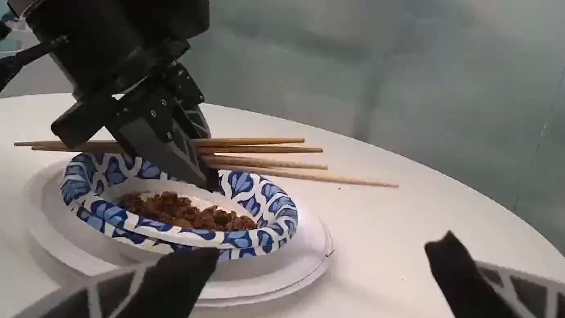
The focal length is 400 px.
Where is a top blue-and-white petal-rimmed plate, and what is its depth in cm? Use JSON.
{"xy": [248, 192], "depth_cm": 37.7}
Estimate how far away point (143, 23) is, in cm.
23.6
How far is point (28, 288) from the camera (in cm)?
22.9
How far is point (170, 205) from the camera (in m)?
0.337
